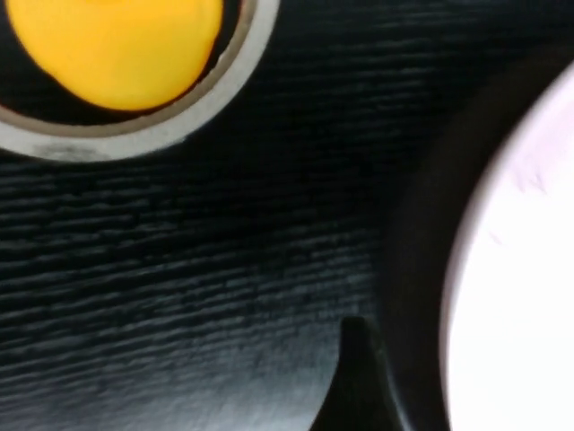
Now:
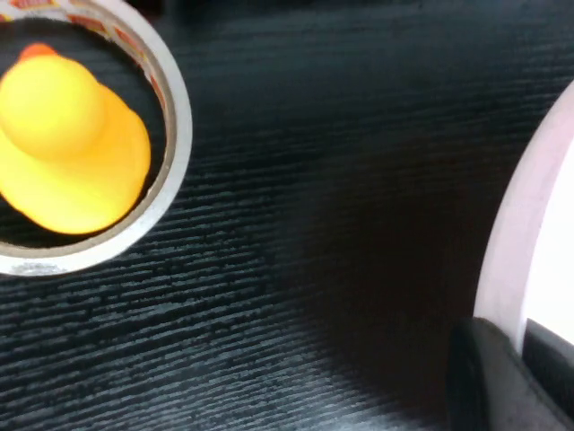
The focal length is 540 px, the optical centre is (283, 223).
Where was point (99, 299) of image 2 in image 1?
[147, 203]
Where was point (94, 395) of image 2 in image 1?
[135, 324]
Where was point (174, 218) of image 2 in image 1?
[247, 105]
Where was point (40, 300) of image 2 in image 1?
[73, 197]
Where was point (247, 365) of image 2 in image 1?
[328, 303]
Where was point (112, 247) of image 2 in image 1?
[170, 131]
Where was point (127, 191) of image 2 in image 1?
[192, 57]
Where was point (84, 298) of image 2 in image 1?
[129, 200]
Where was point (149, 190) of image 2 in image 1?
[220, 57]
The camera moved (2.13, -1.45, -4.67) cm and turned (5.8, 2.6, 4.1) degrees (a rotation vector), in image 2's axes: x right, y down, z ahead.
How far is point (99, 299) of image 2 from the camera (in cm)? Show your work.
Match in image 1: (147, 203)
Lens distortion: small
Without the rotation = (147, 203) rotated by (-5.8, -2.6, -4.1) degrees = (121, 269)
Parallax in y = 269 - 299 = -30 px
Pixels from centre = 269 - 223 = 46 px
Depth = (focal length * move down - pixels from centre * move ahead) / parallax = (540 * (-1.45) - 46 * (-4.67)) / (-30) = (-783 - (-214.82)) / (-30) = -568.18 / (-30) = 18.9 cm
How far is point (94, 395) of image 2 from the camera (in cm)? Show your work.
Match in image 1: (135, 324)
Lens distortion: small
Without the rotation = (135, 324) rotated by (-5.8, -2.6, -4.1) degrees = (114, 395)
Parallax in x = 114 - 94 = 20 px
Pixels from centre = 114 - 283 = -169 px
Depth = (focal length * move right - pixels from centre * move ahead) / parallax = (540 * 2.13 - (-169) * (-4.67)) / 20 = (1150.2 - 789.23) / 20 = 360.97 / 20 = 18.0 cm
